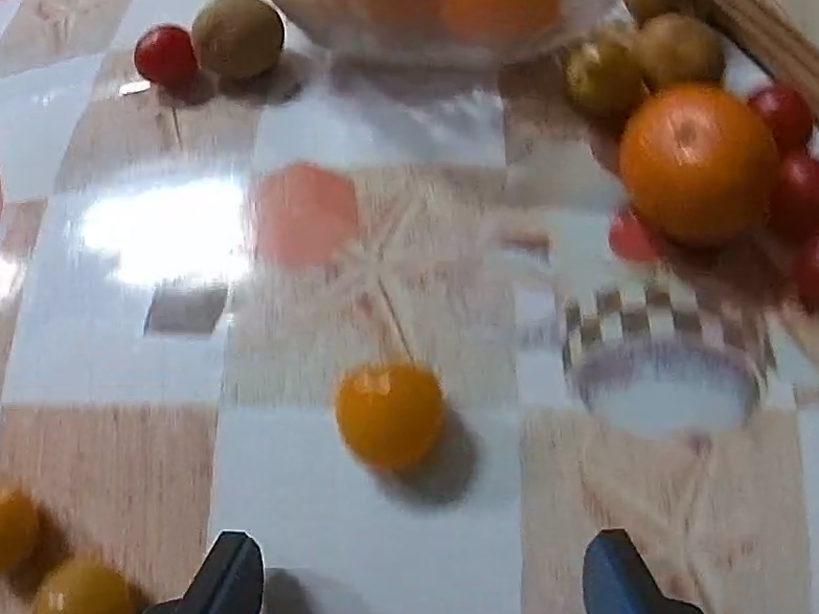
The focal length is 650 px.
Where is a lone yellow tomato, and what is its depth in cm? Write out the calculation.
Pixel: (390, 416)
Edge pixels: (385, 361), (398, 478)
Apparent size = sqrt((398 - 385)^2 + (478 - 361)^2) = 118 px
True size ≈ 2.3 cm
Depth = focal length * true size / apparent size = 650 * 2.3 / 118 = 12.7 cm
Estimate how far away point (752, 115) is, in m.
0.119
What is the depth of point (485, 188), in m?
0.152
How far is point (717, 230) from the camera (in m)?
0.129
